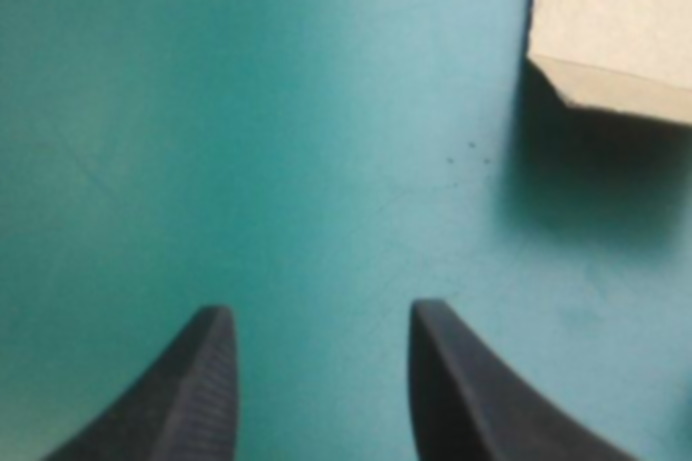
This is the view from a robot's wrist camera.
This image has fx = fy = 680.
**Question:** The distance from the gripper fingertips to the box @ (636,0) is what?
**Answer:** 29.6 cm

